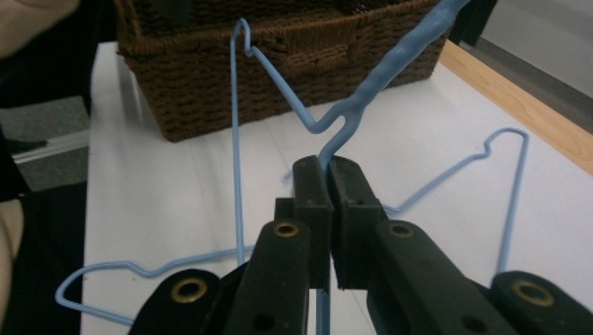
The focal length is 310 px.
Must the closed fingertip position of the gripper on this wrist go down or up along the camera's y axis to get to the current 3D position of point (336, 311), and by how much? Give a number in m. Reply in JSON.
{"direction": "down", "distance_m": 0.106}

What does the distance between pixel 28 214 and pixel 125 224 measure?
6.84 inches

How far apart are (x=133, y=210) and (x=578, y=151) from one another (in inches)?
20.39

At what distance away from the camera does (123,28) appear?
284mm

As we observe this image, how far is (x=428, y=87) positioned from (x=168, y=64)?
33.6cm

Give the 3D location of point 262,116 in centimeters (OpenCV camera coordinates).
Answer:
(-4.1, -6.1, 36.8)

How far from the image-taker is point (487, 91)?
0.450 meters

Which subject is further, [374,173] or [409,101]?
[409,101]

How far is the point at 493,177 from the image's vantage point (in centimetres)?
32.1

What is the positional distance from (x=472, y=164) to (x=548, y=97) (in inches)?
62.80

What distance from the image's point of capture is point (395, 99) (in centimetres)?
40.4

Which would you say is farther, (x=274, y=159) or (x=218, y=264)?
(x=274, y=159)

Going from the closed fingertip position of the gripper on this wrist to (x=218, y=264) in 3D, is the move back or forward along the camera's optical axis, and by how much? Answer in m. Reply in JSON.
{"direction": "forward", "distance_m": 0.145}

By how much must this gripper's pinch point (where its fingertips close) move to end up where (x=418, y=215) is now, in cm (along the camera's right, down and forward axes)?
(10.9, 4.0, 17.8)

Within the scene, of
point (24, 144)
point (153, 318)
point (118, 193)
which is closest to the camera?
point (153, 318)

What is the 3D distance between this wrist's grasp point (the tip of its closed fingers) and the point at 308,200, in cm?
3.6

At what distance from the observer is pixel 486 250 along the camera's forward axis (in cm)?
26.8

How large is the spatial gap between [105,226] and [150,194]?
4.7 cm

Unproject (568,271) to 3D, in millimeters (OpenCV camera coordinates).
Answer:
(231, 89, 256)

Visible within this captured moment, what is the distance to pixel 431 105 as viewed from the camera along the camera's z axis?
15.67 inches

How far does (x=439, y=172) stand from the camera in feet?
1.065

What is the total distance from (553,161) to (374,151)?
19.9cm

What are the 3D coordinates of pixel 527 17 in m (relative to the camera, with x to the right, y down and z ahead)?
(1.143, -0.739, 1.487)

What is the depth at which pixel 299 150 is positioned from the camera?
34.3 centimetres

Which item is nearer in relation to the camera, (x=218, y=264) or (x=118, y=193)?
(x=218, y=264)

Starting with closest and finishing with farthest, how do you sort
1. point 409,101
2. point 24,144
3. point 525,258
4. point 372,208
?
point 372,208
point 525,258
point 409,101
point 24,144

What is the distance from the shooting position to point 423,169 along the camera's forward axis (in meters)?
0.327
